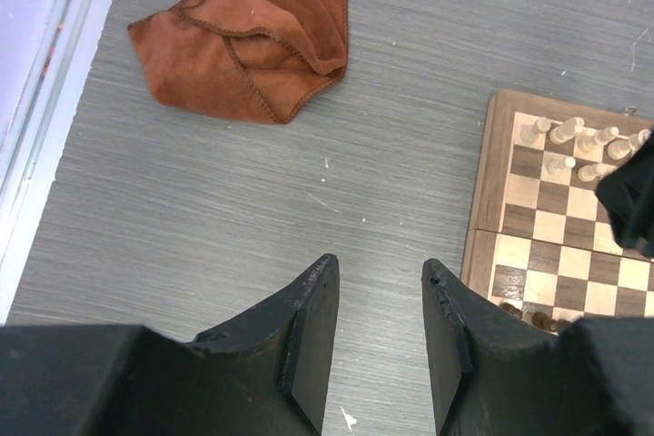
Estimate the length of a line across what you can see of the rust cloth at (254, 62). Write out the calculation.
True size ≈ 19.6 cm
Opposite edges: (140, 62), (347, 62)
Size in the image = 347 - 140 = 207 px
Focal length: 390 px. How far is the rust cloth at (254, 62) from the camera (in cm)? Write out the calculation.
Depth = focal length * true size / size in the image = 390 * 19.6 / 207 = 36.9 cm
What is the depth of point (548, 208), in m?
0.378
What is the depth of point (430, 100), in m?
0.405
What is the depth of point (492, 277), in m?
0.366
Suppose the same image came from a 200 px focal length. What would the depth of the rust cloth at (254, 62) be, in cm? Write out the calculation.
Depth = focal length * true size / size in the image = 200 * 19.6 / 207 = 18.9 cm
